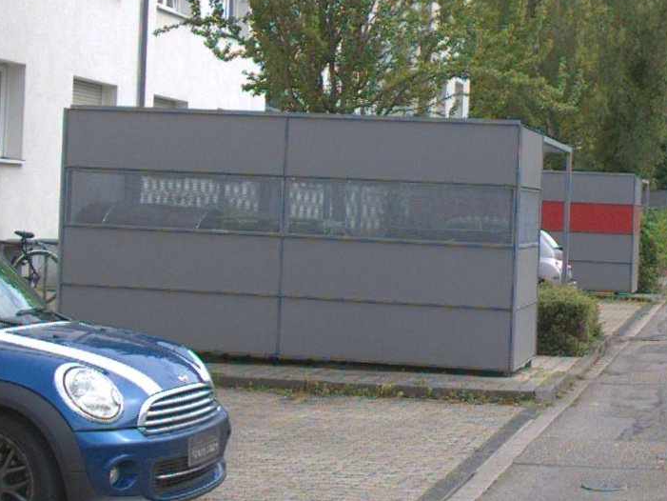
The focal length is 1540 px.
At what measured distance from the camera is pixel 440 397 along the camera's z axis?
43.1 ft

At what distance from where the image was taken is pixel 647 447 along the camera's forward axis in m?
10.4

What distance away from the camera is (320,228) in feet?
48.3

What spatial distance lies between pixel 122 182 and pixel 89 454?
325 inches

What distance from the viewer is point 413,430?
36.6 ft

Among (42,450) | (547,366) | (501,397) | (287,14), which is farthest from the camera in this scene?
(287,14)

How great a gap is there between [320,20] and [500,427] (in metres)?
8.93

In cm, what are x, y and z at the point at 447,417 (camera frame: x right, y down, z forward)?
(88, 123, 1181)

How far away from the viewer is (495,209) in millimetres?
14191

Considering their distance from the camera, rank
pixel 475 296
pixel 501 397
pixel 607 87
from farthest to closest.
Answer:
pixel 607 87 > pixel 475 296 > pixel 501 397

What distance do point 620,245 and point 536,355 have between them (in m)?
13.6

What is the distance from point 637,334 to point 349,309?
290 inches

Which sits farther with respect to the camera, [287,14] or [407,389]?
[287,14]

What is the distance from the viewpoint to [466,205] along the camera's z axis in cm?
1426

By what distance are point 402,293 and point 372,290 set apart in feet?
0.96

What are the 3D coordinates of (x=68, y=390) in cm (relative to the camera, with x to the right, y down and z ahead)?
(-119, 60, 711)

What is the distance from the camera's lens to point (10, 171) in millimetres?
22551

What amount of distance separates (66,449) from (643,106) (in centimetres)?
3909

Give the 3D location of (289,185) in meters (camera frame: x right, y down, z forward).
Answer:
(-0.41, -0.59, 14.68)

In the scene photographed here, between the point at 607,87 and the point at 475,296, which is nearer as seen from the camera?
the point at 475,296

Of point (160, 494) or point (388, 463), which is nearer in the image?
point (160, 494)

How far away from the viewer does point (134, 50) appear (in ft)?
87.6

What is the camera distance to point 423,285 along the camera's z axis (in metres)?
14.4
